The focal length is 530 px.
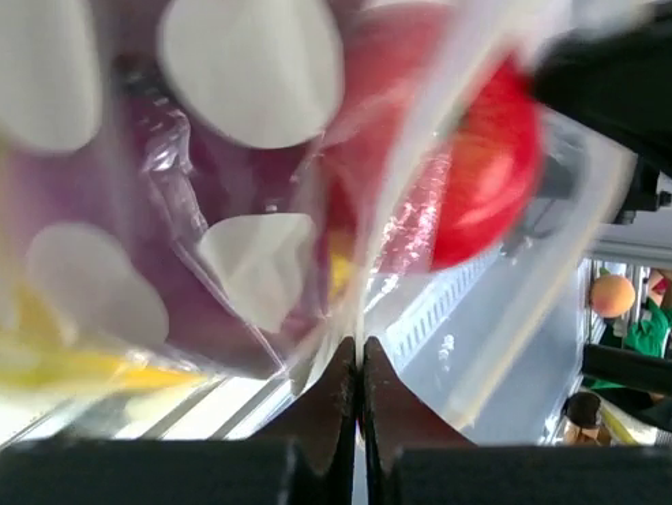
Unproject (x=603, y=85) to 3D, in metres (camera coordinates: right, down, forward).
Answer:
(0.063, -0.039, 0.123)

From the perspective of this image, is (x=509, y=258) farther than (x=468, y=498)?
Yes

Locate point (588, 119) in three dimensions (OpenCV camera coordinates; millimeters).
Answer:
(63, -33, 129)

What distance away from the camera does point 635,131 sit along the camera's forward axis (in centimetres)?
12.4

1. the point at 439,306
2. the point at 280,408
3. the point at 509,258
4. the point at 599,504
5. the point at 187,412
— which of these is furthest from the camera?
the point at 509,258

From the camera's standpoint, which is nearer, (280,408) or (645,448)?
(645,448)

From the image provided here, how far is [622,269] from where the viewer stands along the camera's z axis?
961 mm

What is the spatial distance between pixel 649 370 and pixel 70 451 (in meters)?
1.020

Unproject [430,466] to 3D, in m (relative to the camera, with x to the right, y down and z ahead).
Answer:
(0.006, 0.014, 0.033)

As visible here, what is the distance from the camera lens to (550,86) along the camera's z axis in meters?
0.130

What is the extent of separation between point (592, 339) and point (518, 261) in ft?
1.787

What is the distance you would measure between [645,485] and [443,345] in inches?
17.26

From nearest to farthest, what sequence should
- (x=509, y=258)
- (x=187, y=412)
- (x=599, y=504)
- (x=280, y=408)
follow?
(x=599, y=504) → (x=187, y=412) → (x=280, y=408) → (x=509, y=258)

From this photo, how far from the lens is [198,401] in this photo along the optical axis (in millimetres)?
260

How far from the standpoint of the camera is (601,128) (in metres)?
0.129

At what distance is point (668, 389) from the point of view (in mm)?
842

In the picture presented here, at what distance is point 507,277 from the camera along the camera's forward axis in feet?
1.838

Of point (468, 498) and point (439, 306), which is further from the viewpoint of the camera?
point (439, 306)

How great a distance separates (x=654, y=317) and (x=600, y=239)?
67.4cm

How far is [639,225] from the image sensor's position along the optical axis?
2.548 feet

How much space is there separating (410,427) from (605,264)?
0.989m

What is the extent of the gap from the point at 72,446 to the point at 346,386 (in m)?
0.074

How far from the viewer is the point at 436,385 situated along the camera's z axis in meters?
0.462
